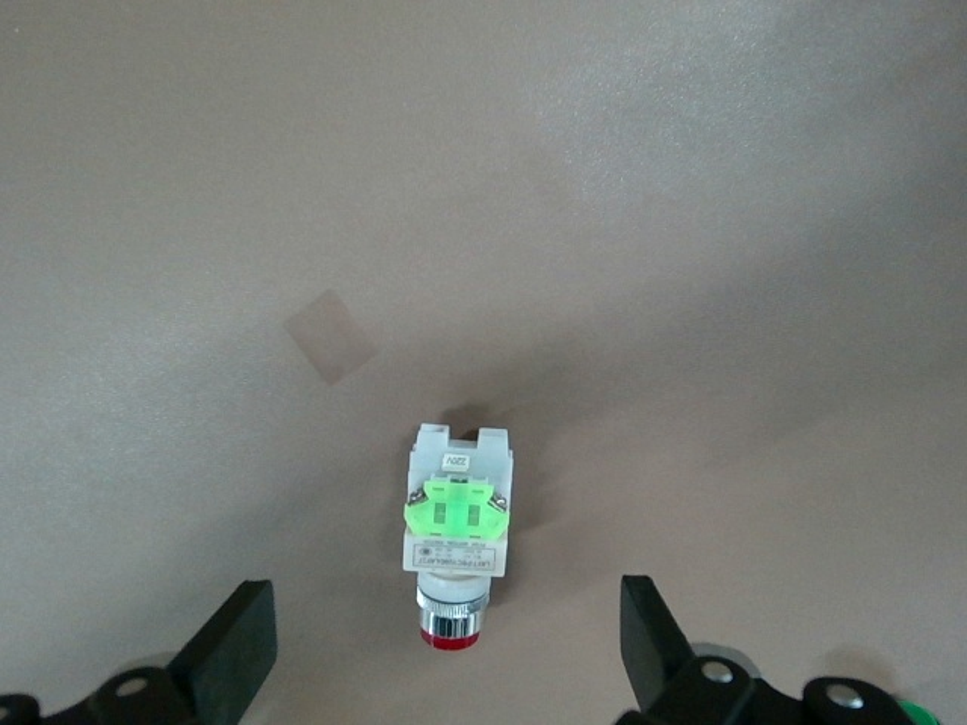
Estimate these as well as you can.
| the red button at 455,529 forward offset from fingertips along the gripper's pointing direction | 3.6 centimeters. |
